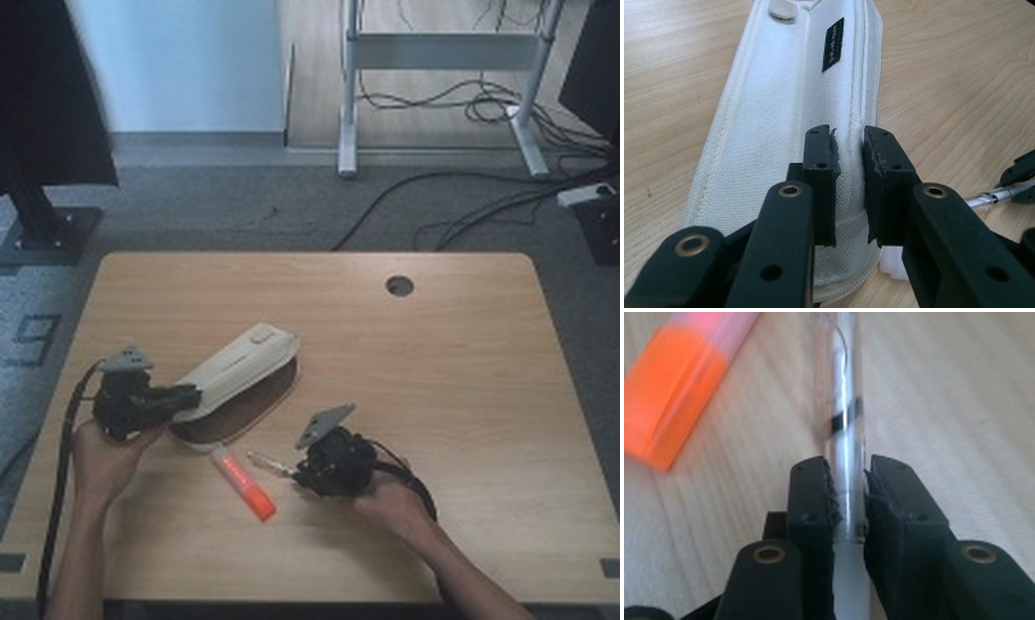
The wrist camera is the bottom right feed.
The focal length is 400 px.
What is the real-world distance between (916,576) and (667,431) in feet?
0.26

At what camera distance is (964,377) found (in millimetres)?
129

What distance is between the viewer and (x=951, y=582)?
0.213 ft

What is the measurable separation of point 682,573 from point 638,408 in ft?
0.16

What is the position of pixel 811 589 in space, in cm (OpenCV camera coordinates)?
(-0.3, 2.3, 7.4)

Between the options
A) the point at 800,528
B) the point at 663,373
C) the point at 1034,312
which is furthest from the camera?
the point at 1034,312

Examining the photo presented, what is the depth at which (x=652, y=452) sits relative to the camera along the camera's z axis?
11.0cm

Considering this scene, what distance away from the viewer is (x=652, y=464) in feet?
0.37

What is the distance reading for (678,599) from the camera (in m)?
0.11

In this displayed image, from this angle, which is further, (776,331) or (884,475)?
(776,331)

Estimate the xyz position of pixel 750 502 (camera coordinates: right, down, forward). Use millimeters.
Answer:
(-23, 11, 116)

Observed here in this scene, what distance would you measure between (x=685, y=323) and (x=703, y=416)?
0.092 feet

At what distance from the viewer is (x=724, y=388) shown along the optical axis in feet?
0.42

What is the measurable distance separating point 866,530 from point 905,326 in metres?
0.08

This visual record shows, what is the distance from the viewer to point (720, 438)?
12.3 centimetres

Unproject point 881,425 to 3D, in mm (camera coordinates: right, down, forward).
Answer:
(16, -12, 124)

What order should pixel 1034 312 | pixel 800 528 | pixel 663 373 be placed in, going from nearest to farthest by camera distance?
pixel 800 528 < pixel 663 373 < pixel 1034 312

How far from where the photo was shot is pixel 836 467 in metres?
0.09

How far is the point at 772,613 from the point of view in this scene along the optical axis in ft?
0.18

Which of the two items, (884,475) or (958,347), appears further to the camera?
(958,347)

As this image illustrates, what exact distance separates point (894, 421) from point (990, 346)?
0.04 m

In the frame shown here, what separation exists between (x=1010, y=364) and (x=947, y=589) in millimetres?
91
